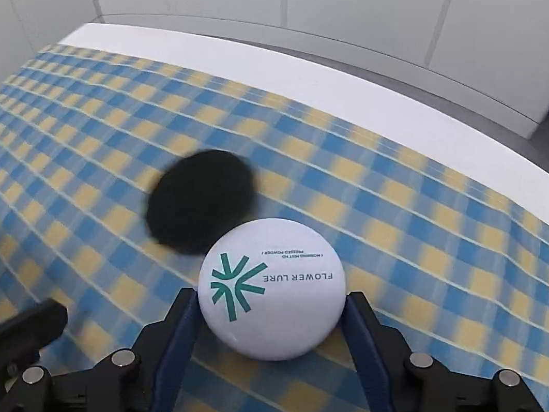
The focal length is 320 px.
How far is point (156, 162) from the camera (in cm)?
16.4
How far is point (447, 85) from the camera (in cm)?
82.3
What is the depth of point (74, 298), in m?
0.127
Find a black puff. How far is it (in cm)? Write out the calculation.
Pixel: (204, 196)
Opposite edges: (154, 238), (245, 162)
Span in the image = sqrt((245 - 154)^2 + (238 - 162)^2) = 119 px
True span ≈ 5.9 cm
Depth = focal length * true span / span in the image = 320 * 5.9 / 119 = 15.9 cm
